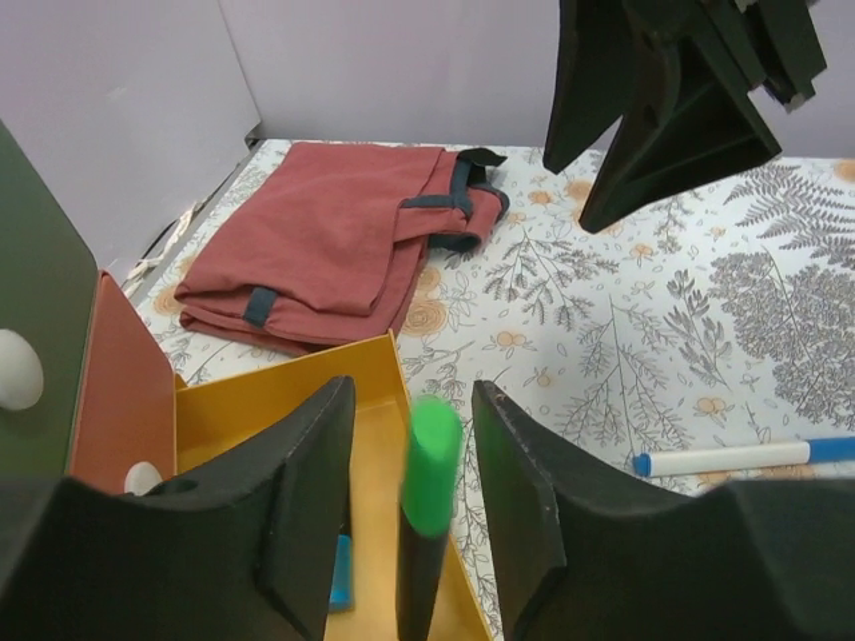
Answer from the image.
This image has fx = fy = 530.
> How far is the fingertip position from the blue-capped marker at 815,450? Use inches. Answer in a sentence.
The straight-line distance between the gripper tips and the blue-capped marker at 815,450 is 10.3 in.
